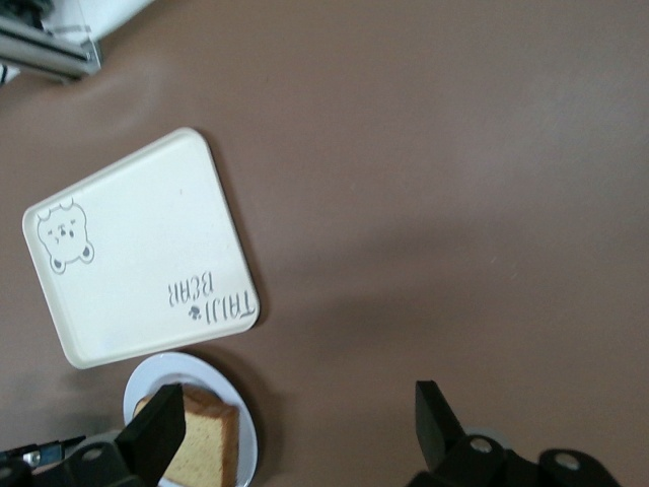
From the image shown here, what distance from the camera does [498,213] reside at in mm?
383

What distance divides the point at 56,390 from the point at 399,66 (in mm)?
739

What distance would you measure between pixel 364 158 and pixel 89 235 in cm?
43.5

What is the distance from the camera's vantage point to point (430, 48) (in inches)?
15.07

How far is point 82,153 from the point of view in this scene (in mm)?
566

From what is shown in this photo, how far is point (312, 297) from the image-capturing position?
467mm

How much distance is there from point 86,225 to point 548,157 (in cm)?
60.9

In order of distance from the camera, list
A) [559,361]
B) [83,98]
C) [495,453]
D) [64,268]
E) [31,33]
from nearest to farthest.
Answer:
[495,453] → [559,361] → [31,33] → [83,98] → [64,268]

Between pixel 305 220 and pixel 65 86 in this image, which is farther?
pixel 65 86

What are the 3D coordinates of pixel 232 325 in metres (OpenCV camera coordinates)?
(-0.123, 0.104, 0.511)

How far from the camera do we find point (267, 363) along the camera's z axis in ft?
1.655

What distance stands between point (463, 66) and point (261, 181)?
250 millimetres

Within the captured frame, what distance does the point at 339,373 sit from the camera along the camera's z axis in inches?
18.48

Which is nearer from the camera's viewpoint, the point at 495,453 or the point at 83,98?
the point at 495,453

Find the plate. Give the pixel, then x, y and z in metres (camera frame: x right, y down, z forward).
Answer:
(163,368), at (-0.222, 0.169, 0.532)

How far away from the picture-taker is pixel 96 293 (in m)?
0.595

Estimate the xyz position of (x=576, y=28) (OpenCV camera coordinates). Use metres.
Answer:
(0.218, -0.189, 0.340)

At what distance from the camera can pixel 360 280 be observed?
1.454 ft

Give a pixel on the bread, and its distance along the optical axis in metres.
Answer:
[208, 446], 0.469 metres
